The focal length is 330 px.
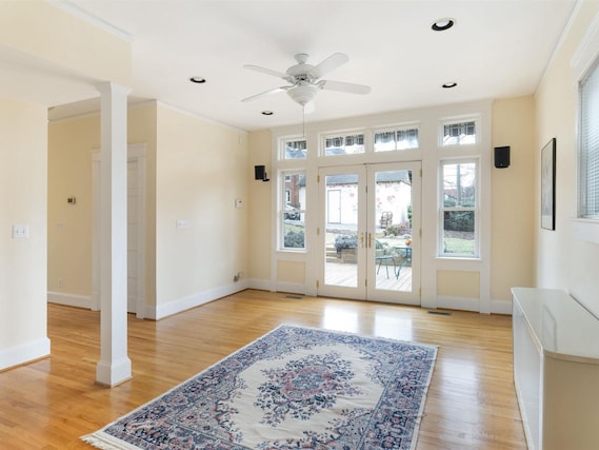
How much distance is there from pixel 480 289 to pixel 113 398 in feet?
14.4

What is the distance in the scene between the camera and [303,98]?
3.09 m

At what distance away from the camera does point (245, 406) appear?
2379 millimetres

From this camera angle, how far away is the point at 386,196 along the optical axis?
16.9 feet

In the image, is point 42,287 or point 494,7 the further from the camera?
point 42,287

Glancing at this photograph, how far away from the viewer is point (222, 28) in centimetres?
273

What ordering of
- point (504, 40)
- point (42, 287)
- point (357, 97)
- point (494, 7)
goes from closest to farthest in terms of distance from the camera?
point (494, 7)
point (504, 40)
point (42, 287)
point (357, 97)

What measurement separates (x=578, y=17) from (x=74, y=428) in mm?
4408

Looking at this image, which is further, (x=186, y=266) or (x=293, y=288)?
(x=293, y=288)

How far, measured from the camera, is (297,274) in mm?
5833

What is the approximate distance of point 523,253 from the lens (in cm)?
431

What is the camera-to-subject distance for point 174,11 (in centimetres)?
249

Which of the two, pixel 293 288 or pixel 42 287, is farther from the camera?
pixel 293 288

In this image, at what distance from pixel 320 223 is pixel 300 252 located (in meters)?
0.63

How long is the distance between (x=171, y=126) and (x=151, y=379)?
325 centimetres

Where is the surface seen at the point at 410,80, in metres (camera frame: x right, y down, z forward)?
(1.26, -1.64, 3.75)

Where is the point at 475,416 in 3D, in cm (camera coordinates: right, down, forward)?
(117, 128, 219)

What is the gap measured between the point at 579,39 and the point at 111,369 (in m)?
4.26

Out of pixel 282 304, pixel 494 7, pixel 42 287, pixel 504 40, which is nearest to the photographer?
pixel 494 7

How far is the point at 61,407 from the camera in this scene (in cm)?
242

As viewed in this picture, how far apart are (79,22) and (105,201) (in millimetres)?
1311

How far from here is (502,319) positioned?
4234 millimetres

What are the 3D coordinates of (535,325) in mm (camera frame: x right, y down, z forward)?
(1234, 523, 1706)
